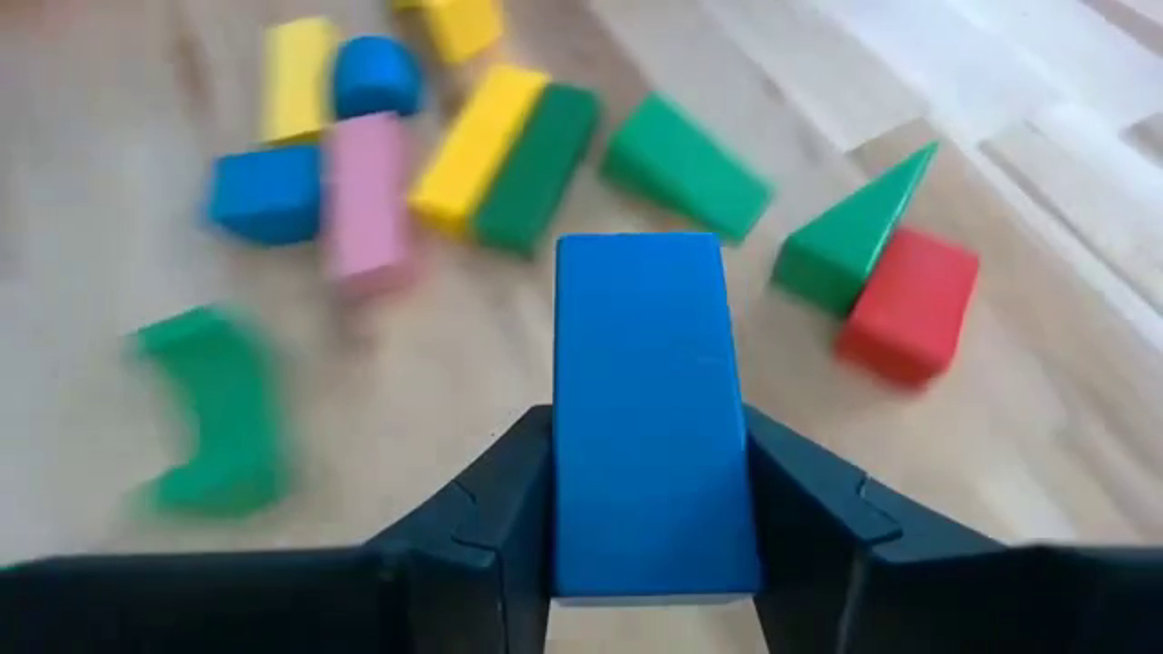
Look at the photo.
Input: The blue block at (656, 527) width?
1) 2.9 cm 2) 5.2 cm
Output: 1)
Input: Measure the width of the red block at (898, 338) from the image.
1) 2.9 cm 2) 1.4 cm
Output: 1)
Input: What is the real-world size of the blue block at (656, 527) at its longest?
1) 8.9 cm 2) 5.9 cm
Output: 2)
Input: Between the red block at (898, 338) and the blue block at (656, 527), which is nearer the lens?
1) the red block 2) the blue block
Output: 2)
